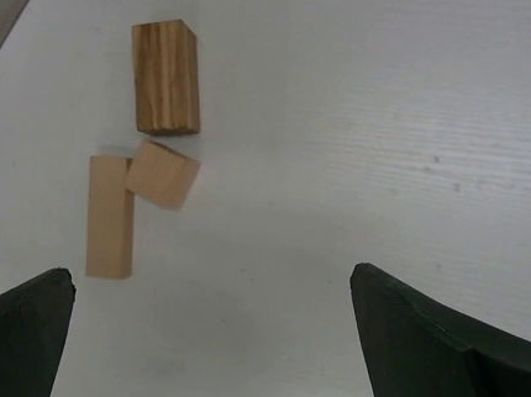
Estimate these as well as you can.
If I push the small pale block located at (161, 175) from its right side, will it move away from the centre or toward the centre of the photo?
away from the centre

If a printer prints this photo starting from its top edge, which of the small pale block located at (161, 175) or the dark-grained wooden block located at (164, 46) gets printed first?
the dark-grained wooden block

